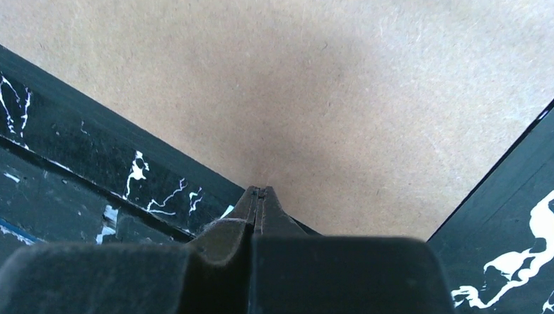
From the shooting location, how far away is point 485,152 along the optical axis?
14.6 cm

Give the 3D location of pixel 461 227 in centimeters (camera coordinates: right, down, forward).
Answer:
(9.7, 3.7, 16.1)

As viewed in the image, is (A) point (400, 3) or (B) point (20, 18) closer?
(A) point (400, 3)

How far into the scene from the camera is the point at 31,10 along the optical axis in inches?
6.25

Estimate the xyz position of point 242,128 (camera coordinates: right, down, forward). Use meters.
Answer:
(-0.018, -0.015, 0.161)

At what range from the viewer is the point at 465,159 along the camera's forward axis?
5.82 inches

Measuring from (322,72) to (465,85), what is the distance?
0.063 m

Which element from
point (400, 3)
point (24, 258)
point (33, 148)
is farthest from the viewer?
point (33, 148)

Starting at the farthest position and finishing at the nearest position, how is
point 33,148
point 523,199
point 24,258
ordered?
point 33,148 > point 523,199 > point 24,258

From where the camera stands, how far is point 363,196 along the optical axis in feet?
0.536

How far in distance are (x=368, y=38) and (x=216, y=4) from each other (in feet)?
0.234

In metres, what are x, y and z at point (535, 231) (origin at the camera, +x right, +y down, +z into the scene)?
(0.132, 0.038, 0.155)

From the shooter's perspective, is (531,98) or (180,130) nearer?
(531,98)

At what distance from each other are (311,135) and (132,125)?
0.103 metres

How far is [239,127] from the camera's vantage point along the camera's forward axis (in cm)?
16.0

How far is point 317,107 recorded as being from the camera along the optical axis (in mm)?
150

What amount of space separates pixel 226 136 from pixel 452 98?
0.362 ft

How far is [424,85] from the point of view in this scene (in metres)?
0.138

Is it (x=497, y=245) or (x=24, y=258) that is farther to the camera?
(x=497, y=245)

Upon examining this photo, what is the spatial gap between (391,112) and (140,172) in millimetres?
148

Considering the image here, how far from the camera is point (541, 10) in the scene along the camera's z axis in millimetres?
121

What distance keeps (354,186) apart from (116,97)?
0.459ft

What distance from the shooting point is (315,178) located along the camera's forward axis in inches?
6.45
